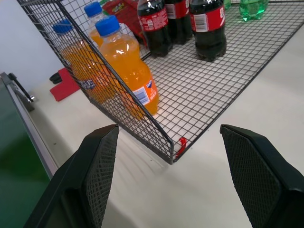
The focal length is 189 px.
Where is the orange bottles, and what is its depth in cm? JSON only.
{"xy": [128, 71], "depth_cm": 25.9}
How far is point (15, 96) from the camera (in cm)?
40.0
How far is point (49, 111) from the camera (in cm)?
44.4
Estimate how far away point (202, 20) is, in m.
0.32
